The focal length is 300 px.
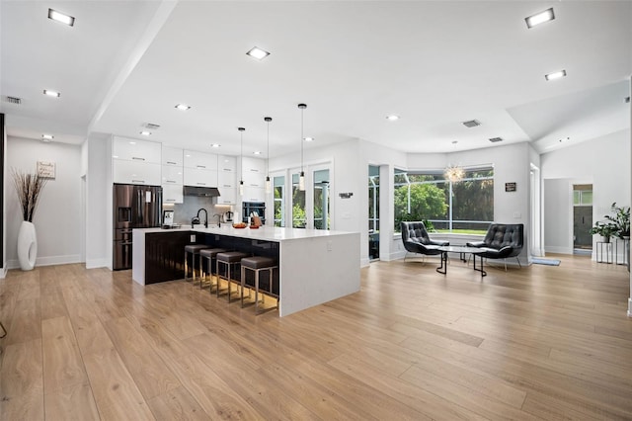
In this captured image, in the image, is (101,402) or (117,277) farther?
(117,277)

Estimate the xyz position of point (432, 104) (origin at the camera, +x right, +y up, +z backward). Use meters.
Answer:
(1.69, 1.54, -4.34)

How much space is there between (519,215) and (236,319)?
21.5 feet

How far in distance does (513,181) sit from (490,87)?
13.1 feet

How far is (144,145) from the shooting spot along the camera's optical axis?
21.2ft

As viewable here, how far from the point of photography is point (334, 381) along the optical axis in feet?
6.94

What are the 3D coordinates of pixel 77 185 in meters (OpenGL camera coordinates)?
(-5.59, 0.59, -6.99)

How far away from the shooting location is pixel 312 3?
2.26 metres

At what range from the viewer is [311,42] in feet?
9.09

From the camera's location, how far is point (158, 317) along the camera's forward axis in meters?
3.34

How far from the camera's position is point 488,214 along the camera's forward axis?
765 centimetres

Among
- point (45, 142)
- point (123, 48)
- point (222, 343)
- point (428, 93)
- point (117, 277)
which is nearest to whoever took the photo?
point (222, 343)

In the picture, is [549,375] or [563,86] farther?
[563,86]

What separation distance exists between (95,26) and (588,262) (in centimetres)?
995

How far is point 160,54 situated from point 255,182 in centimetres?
548

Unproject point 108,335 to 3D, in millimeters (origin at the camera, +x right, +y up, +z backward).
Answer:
(-2000, -1202, -2871)

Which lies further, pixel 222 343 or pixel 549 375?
pixel 222 343

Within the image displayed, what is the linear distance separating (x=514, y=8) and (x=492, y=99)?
2.05m

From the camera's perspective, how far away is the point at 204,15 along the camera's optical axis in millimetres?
2381

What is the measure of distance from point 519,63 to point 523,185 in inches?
175

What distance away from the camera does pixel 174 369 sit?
227 cm

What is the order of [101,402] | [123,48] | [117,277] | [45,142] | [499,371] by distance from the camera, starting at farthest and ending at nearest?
[45,142], [117,277], [123,48], [499,371], [101,402]

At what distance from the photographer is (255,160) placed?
27.6 ft
